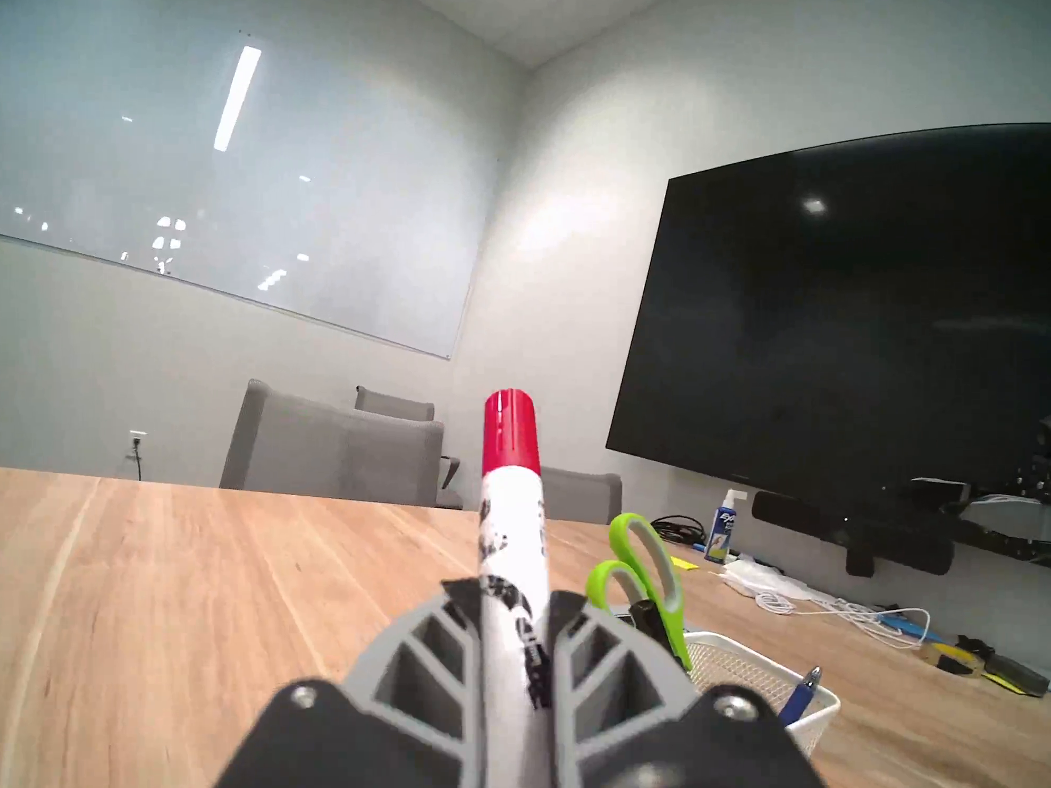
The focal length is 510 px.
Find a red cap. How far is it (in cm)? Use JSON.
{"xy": [511, 433], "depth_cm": 15.4}
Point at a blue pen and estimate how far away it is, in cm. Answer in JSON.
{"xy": [802, 693], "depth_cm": 27.1}
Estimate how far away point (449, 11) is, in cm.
240.1
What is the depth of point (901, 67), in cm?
117.7
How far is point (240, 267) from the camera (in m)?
2.199
